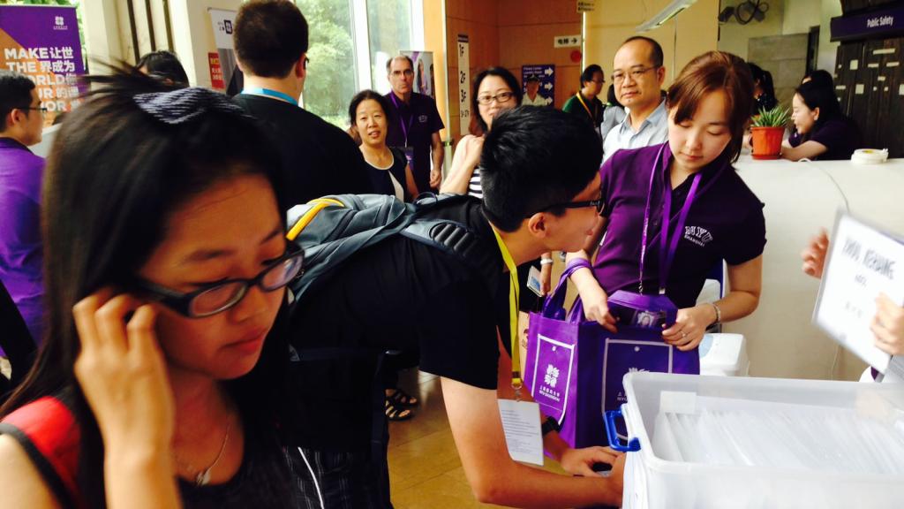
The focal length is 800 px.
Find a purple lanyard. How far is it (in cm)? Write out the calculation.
Location: (666, 221)
Endpoints: (659, 293), (665, 145)
Apparent size = sqrt((665 - 659)^2 + (293 - 145)^2) = 148 px
Physical size ≈ 30.0 cm
Distance = focal length * physical size / apparent size = 800 * 30.0 / 148 = 162.2 cm
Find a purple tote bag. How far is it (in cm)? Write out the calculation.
Location: (590, 365)
Endpoints: (524, 372), (696, 353)
Apparent size = sqrt((696 - 524)^2 + (372 - 353)^2) = 173 px
Physical size ≈ 32.7 cm
Distance = focal length * physical size / apparent size = 800 * 32.7 / 173 = 151.2 cm
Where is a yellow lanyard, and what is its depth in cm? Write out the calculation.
Location: (513, 310)
Endpoints: (494, 228), (516, 393)
Apparent size = sqrt((516 - 494)^2 + (393 - 228)^2) = 166 px
Physical size ≈ 25.8 cm
Distance = focal length * physical size / apparent size = 800 * 25.8 / 166 = 124.3 cm
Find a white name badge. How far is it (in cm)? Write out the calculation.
Location: (523, 430)
Endpoints: (512, 399), (533, 464)
Apparent size = sqrt((533 - 512)^2 + (464 - 399)^2) = 68 px
Physical size ≈ 11.9 cm
Distance = focal length * physical size / apparent size = 800 * 11.9 / 68 = 140.0 cm
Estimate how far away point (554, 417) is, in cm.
155.7
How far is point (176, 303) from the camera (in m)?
0.831
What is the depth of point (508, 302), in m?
1.284
